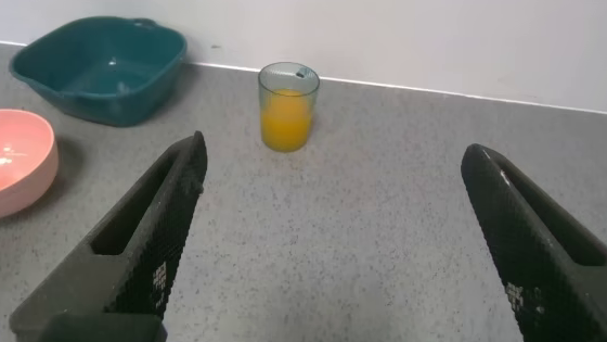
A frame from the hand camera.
what is the distance from camera to the spot at <452, 75> minus the distance to the spot at <482, 167>
Roughly is fine. Reply in plain English.
Answer:
Around 56 centimetres deeper.
Estimate how far from the lens the spot at <59, 190> is. Roughly is fine. Reply in plain English.
Answer:
Maybe 45 centimetres.
I'm trying to figure out if the spot at <294, 118> or the spot at <596, 3> is closer to the camera. Which? Reply in plain English.
Answer:
The spot at <294, 118> is closest.
dist the spot at <423, 87> to the spot at <294, 118>? Roughly is fine. Reply in plain English.
Answer:
33 centimetres or so.
Find the distance between the spot at <423, 87> and the camera. Roughly is fine. Reply in plain English.
Answer:
Around 69 centimetres.
What's the camera's distance to the spot at <141, 83>? Roughly is fine. Reply in plain English.
Answer:
Close to 61 centimetres.
Give an estimate of the distance between the spot at <59, 190> and the spot at <596, 3>. Roughly is fine. Reply in plain English.
Answer:
Just about 85 centimetres.
